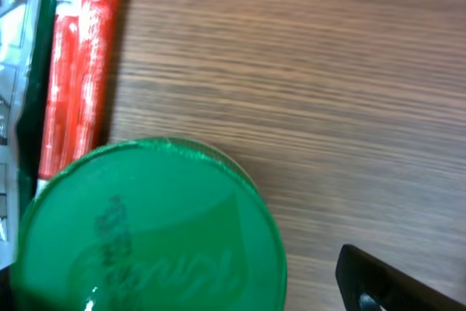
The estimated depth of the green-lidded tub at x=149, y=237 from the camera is 0.06 m.
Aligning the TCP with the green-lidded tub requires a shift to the left.
